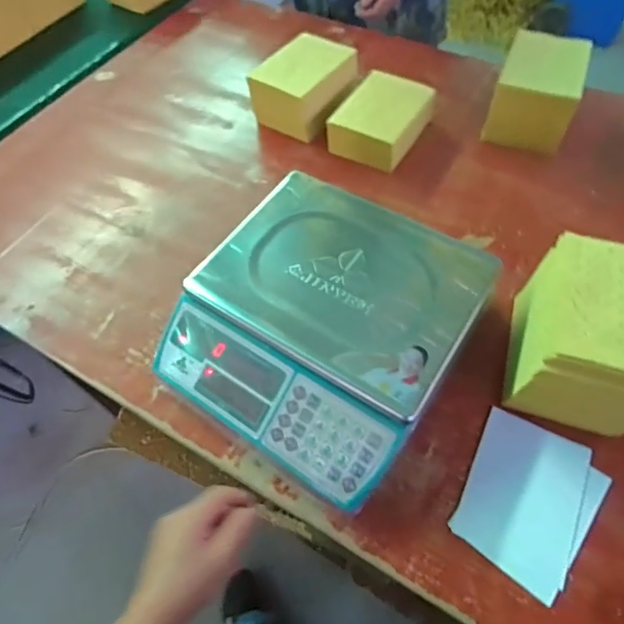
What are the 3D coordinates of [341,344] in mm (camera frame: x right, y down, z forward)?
(30, 34, 474)

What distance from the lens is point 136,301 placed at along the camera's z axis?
0.64 m

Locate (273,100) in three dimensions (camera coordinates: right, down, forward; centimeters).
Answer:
(-6.4, -34.5, 74.8)

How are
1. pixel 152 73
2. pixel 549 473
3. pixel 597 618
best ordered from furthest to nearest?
pixel 152 73 > pixel 549 473 > pixel 597 618

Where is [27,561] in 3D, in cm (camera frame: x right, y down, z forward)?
(-74.6, 65.3, 118.6)

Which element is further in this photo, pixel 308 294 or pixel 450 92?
pixel 450 92

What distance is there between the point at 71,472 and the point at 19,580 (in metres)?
0.28

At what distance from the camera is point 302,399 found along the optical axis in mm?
479

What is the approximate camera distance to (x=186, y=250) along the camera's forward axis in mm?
694

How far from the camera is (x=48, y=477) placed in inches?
52.81

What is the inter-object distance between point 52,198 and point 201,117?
29.7cm

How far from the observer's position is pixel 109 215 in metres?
0.73

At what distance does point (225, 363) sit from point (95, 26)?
955mm

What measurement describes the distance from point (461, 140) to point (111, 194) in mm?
588

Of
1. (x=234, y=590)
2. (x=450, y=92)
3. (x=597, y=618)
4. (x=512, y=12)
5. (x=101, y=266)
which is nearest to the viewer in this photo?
(x=597, y=618)

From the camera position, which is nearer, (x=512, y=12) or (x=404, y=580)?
(x=404, y=580)

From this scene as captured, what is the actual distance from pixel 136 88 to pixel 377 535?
3.005 ft

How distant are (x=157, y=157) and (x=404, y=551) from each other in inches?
28.18

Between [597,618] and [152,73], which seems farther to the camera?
[152,73]

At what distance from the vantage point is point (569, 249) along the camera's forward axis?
0.49 meters

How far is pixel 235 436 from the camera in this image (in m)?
0.51

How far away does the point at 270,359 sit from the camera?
0.49 m

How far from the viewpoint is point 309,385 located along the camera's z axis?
47.6 centimetres
